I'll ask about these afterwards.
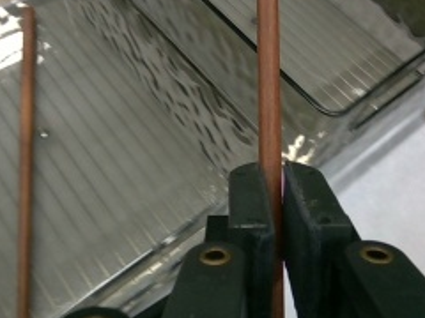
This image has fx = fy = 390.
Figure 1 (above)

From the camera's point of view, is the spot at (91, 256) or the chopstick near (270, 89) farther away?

the spot at (91, 256)

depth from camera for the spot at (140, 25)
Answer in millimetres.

~224 mm

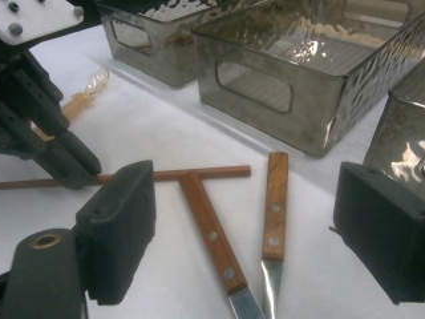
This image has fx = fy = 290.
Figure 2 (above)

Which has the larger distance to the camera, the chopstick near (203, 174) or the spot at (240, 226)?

the chopstick near (203, 174)

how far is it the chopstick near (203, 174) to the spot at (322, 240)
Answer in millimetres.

~100 mm

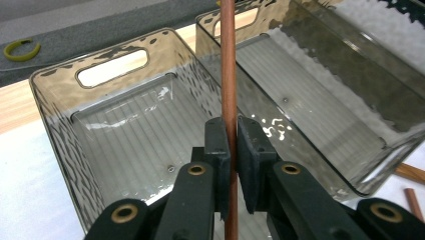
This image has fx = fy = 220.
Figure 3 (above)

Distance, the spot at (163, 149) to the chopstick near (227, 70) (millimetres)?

~183 mm

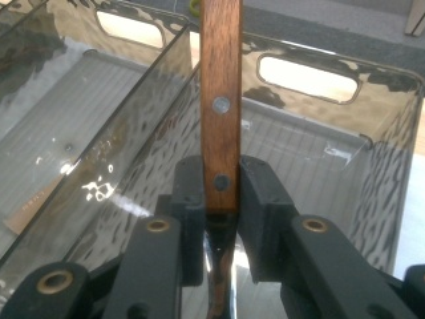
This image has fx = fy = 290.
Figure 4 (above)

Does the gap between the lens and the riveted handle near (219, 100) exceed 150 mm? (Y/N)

N

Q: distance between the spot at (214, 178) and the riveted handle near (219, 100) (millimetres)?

~23 mm

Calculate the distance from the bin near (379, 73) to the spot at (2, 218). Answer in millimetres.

~328 mm

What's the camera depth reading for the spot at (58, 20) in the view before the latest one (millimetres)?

~1359 mm

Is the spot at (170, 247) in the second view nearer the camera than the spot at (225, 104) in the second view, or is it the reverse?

the spot at (170, 247) in the second view

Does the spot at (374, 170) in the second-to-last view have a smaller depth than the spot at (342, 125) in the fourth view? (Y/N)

Y

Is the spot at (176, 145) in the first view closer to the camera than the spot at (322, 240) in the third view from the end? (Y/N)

N

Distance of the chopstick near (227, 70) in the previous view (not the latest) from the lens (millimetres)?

~96 mm

